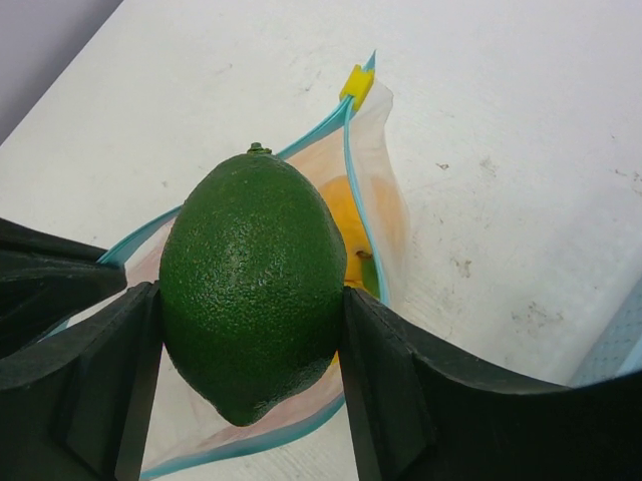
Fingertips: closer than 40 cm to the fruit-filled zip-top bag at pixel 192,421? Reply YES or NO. YES.
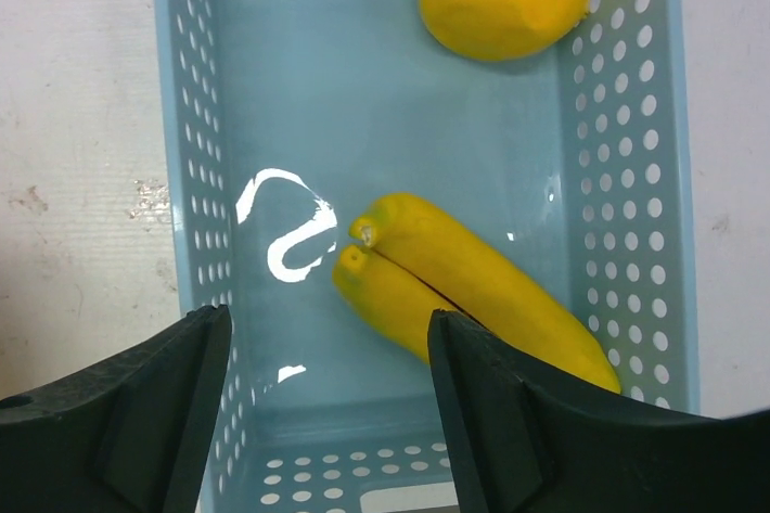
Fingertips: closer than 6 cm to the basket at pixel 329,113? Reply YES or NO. NO.
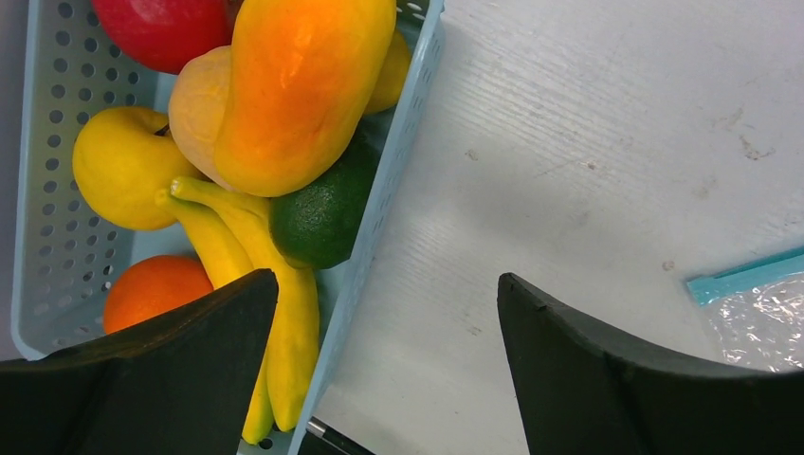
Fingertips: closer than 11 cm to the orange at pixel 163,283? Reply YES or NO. NO.
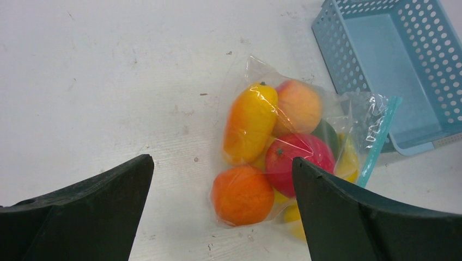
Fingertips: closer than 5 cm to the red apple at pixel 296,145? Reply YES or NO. NO.
